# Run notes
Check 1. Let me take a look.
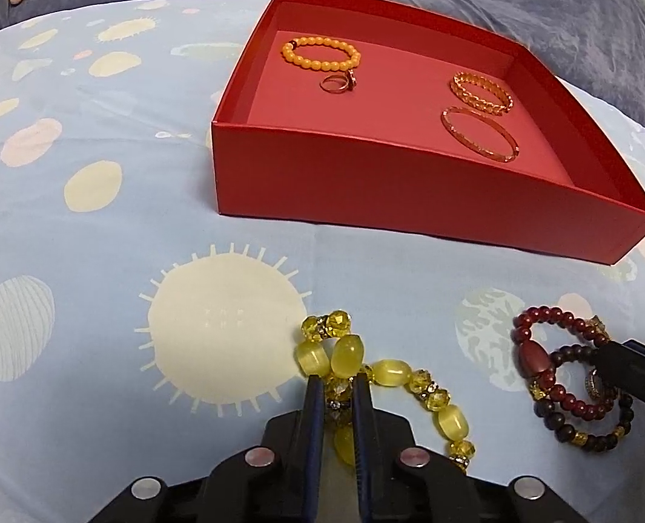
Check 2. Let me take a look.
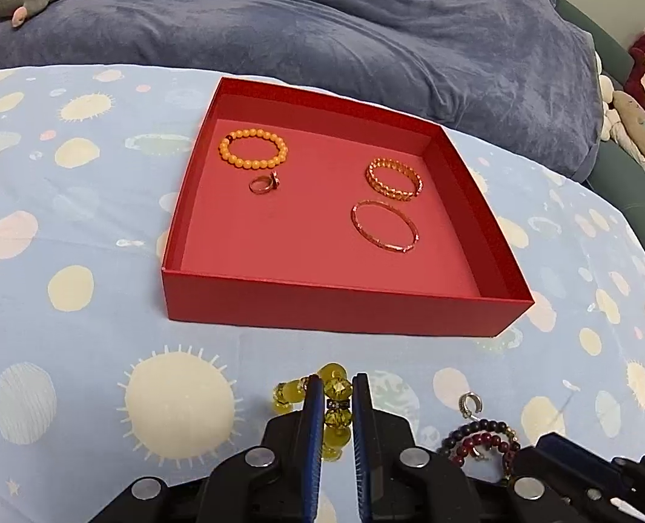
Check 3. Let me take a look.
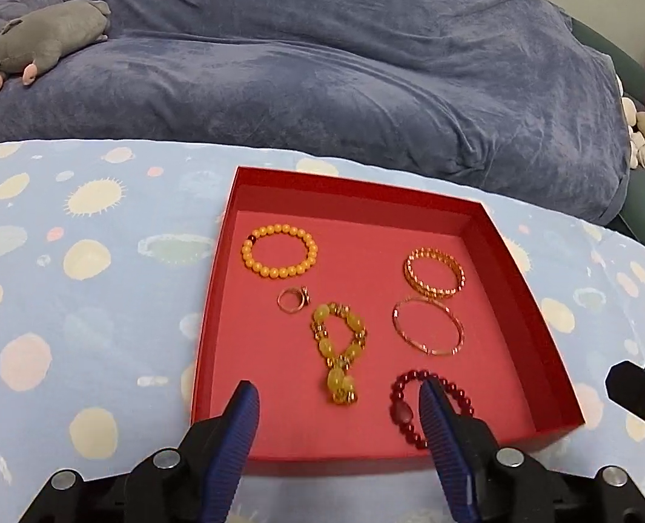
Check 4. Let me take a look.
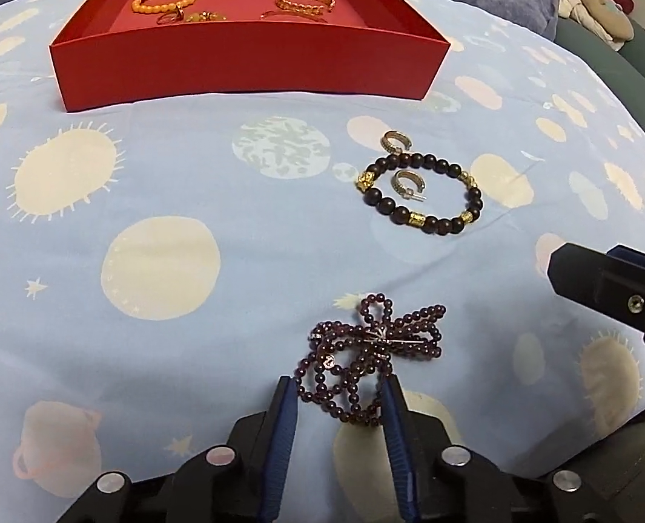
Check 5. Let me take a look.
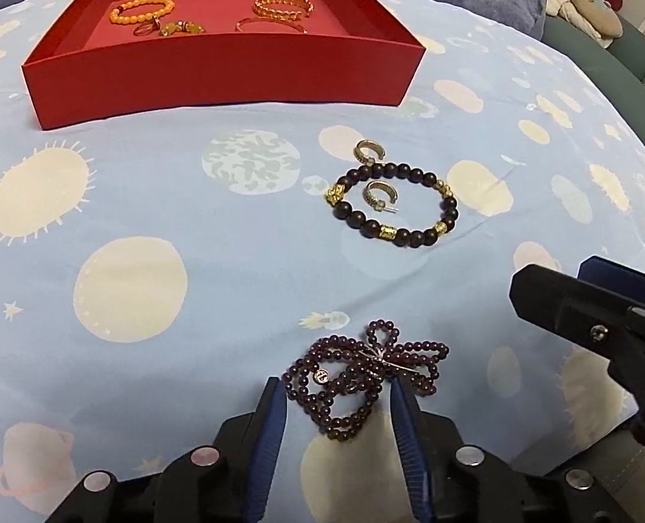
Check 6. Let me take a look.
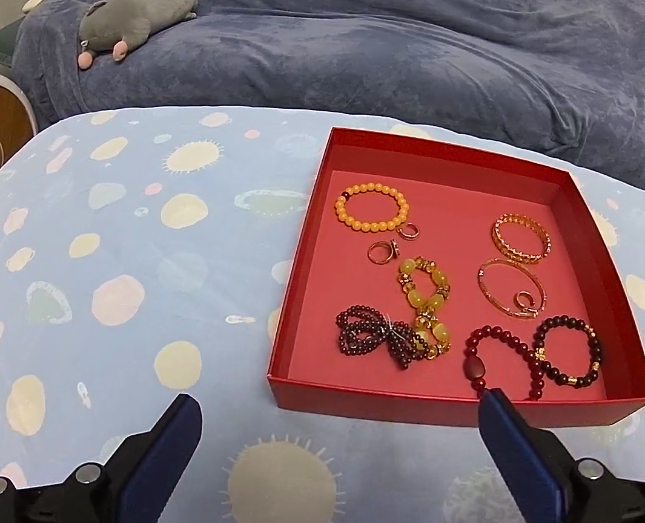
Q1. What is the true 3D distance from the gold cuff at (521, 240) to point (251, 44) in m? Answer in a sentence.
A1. It comes to 0.816 meters.

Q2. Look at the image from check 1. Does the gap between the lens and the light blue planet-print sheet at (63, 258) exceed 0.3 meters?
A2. no

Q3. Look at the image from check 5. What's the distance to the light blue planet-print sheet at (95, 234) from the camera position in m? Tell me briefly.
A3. 0.146 meters or so.

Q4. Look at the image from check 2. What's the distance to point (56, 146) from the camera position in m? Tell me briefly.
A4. Roughly 0.276 meters from the viewpoint.

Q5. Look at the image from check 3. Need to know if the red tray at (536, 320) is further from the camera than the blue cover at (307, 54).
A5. no

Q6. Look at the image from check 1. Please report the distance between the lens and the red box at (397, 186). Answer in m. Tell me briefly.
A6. 0.146 meters.

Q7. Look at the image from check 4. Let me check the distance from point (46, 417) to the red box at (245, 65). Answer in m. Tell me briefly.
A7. roughly 0.200 meters

